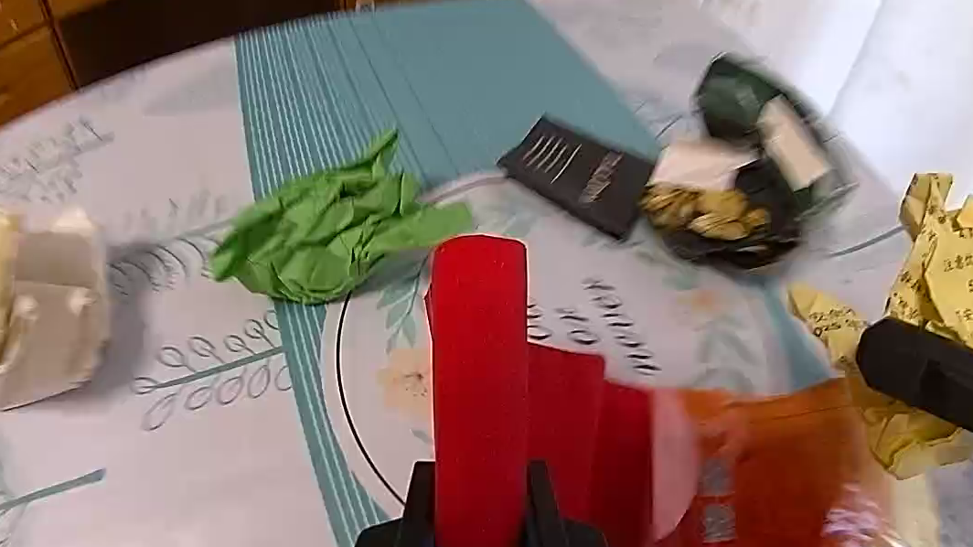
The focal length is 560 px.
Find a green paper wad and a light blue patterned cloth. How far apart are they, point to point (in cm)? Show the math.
Green paper wad: pixel (326, 232), depth ≈ 20.7 cm
Light blue patterned cloth: pixel (125, 507), depth ≈ 18.0 cm
Gap in the image plane ≈ 13.0 cm
Depth gap = 20.7 - 18.0 = 2.7 cm
Straight-line distance = sqrt(gap in the image plane^2 + depth gap^2) = sqrt(13.0^2 + 2.7^2) = 13.3 cm
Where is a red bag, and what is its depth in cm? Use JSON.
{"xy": [479, 415], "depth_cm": 10.5}
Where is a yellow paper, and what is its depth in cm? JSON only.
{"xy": [939, 278], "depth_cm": 10.5}
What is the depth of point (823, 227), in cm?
28.3
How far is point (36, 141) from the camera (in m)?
0.288
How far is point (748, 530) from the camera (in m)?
0.177
